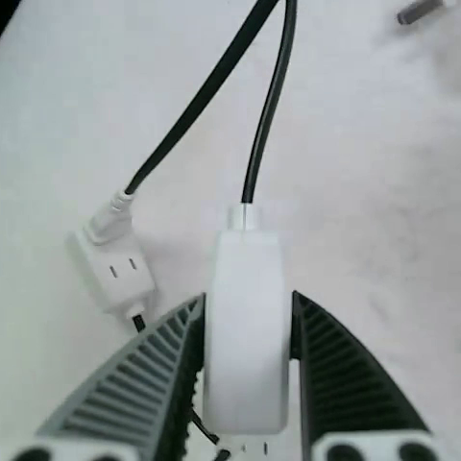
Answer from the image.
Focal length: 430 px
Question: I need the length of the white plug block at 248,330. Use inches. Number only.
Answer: 2.4

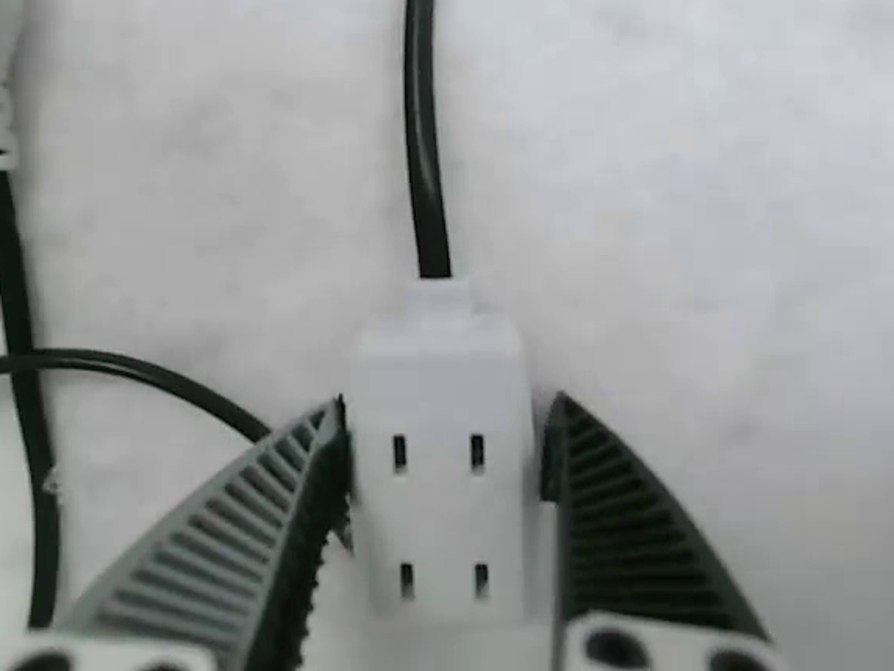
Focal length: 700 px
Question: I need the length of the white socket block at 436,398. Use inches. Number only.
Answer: 2.3

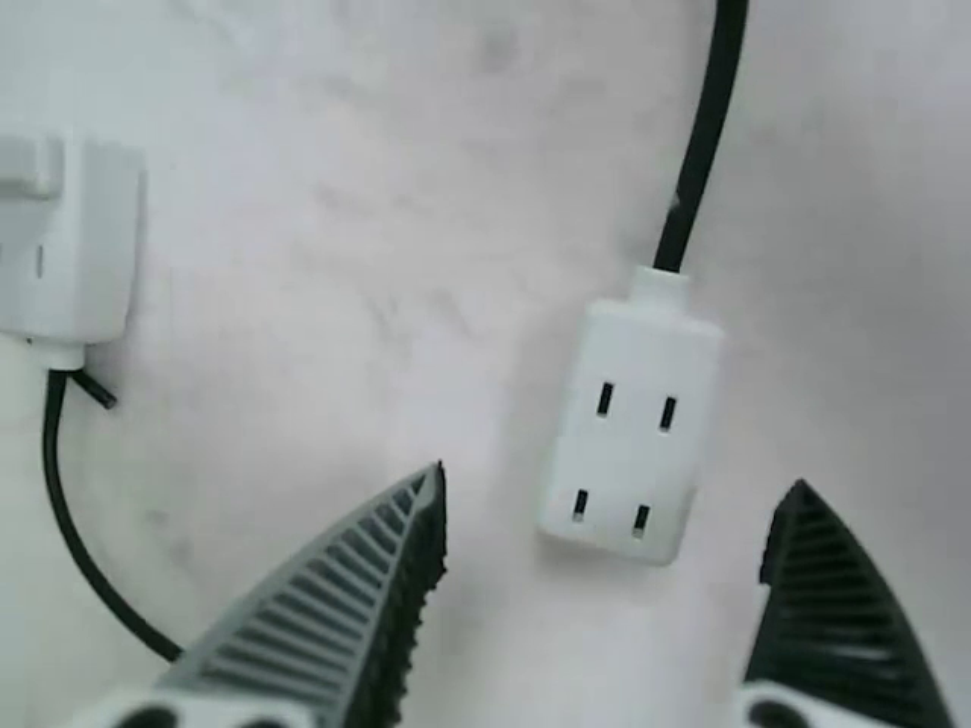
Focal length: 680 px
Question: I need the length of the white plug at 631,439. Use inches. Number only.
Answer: 2.2

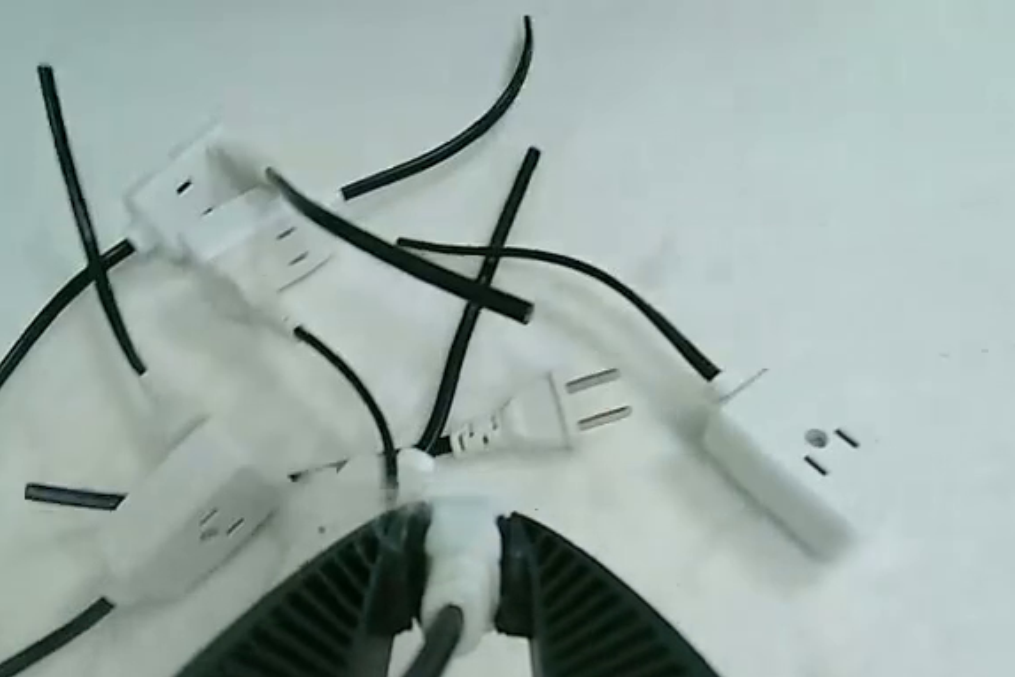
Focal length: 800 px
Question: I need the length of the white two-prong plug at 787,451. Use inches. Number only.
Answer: 2.0

